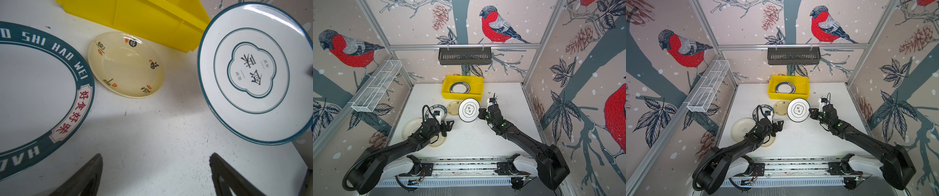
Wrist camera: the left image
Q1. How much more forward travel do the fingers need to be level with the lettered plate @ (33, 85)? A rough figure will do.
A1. 7 cm ahead.

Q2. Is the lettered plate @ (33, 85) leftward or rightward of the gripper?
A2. Left, I think.

